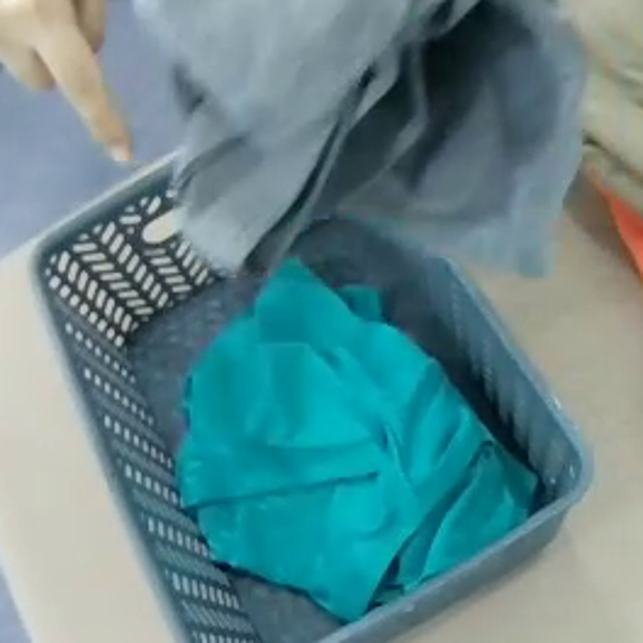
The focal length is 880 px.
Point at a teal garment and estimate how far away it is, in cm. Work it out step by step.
Location: (342, 476)
Edge pixels: (214, 556), (437, 363)
Apparent span = sqrt((437 - 214)^2 + (556 - 363)^2) = 295 px
Physical span ≈ 18.4 cm
Depth = focal length * physical span / apparent span = 880 * 18.4 / 295 = 54.9 cm
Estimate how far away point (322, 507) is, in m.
0.523
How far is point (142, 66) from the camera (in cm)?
185.8
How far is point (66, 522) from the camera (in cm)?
57.5
